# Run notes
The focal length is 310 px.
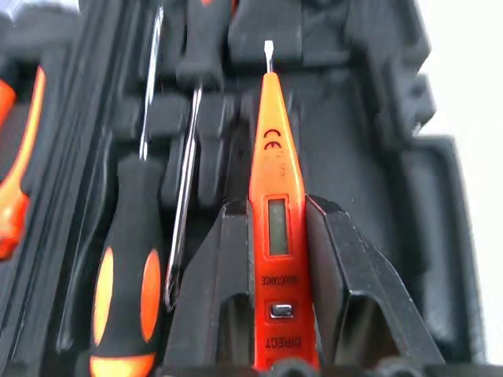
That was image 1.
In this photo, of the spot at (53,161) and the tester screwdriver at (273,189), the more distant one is the spot at (53,161).
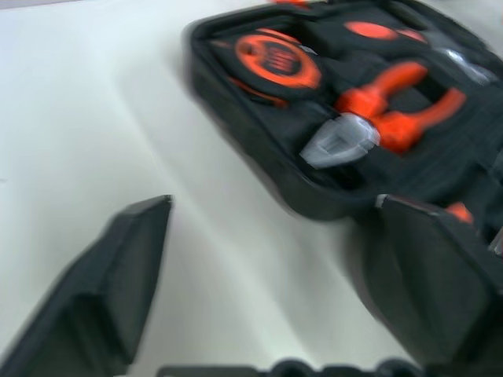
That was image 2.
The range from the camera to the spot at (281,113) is 158 millimetres.
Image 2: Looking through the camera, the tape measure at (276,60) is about 176 millimetres away.
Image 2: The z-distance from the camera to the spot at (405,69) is 201 millimetres.
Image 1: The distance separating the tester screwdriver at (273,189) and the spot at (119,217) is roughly 62 millimetres.
